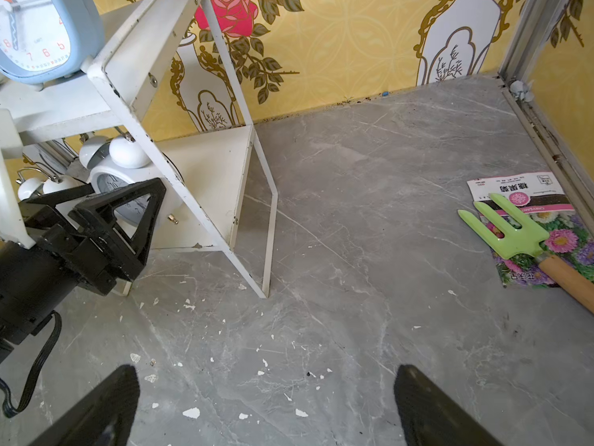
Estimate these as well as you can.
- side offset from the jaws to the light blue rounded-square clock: left by 17.2 centimeters
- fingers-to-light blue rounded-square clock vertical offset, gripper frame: up by 12.2 centimeters
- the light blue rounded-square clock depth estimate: 20.3 centimeters
